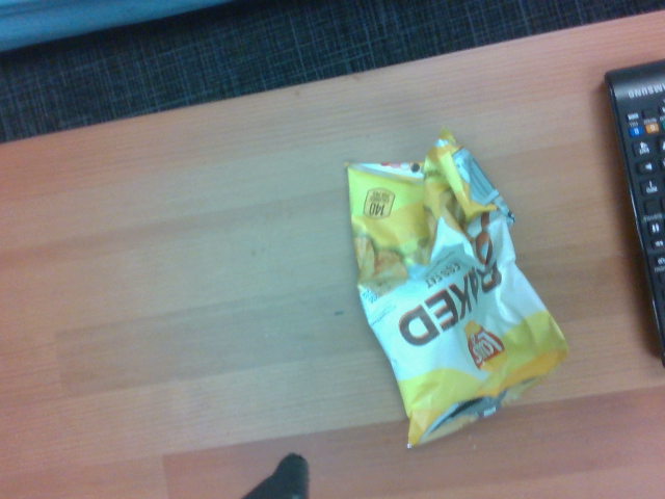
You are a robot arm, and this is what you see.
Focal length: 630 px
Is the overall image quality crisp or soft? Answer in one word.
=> Soft
How far is it from the black remote located at (x=649, y=187) over to pixel (x=611, y=359)? Reply in plain English.
=> Approximately 0.102 m.
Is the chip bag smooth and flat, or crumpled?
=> The chip bag is crumpled.
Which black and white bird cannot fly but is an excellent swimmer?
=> A penguin
Looking at this photo, what's the depth of pixel (x=180, y=141)? Reply in plain English.
=> Somewhere near 0.405 m.
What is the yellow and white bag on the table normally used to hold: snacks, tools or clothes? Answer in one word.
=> Snacks
Where along the depth axis is the black remote located at (x=649, y=187), counting from the camera? Reply in plain English.
=> I'd estimate 0.351 m.
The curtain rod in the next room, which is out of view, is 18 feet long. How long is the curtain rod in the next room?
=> The curtain rod is 18 feet long.
